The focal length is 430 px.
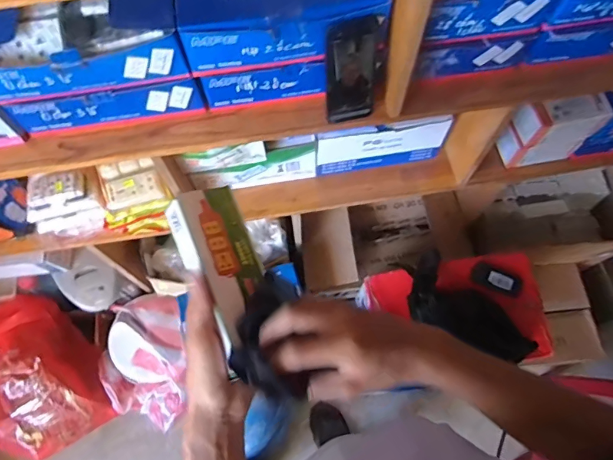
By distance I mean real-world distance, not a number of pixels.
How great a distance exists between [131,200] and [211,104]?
10.21 inches

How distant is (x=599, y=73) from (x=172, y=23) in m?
0.729

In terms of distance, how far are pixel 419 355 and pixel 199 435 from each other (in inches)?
8.18

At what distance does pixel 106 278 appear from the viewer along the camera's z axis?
45.80 inches

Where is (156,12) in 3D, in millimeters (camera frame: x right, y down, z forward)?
(-201, -290, 575)

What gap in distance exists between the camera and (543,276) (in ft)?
4.433

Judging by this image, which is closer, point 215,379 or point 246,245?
point 215,379

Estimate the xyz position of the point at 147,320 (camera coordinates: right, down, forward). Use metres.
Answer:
(-0.473, 0.268, 1.274)

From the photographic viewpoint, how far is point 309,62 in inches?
25.42

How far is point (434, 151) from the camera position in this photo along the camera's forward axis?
0.994 meters

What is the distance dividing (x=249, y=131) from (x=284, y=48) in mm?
158

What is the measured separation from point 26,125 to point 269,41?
0.412 metres

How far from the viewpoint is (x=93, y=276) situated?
1.170 metres

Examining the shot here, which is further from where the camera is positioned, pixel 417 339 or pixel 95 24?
pixel 95 24

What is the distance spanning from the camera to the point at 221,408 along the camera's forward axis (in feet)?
1.285

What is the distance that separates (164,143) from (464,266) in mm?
687

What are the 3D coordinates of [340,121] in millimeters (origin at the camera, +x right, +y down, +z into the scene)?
(54, -174, 703)

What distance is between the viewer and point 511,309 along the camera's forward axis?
965mm

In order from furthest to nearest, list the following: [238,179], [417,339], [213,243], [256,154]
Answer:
1. [238,179]
2. [256,154]
3. [213,243]
4. [417,339]

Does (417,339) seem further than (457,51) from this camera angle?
No

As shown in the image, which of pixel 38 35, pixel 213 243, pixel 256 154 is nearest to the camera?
pixel 213 243

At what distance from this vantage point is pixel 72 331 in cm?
132.8

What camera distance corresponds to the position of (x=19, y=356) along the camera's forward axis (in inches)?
46.67
